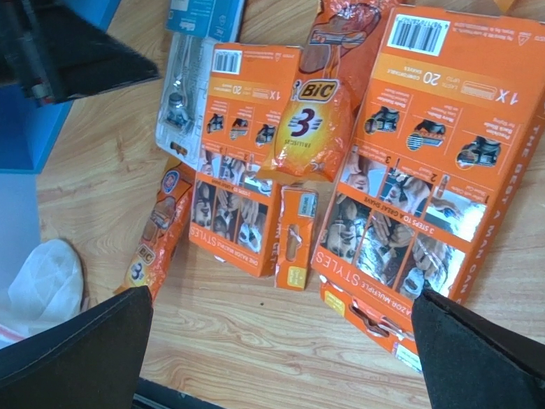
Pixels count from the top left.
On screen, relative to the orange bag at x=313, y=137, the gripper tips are lower.
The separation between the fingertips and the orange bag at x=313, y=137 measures 0.16 m.
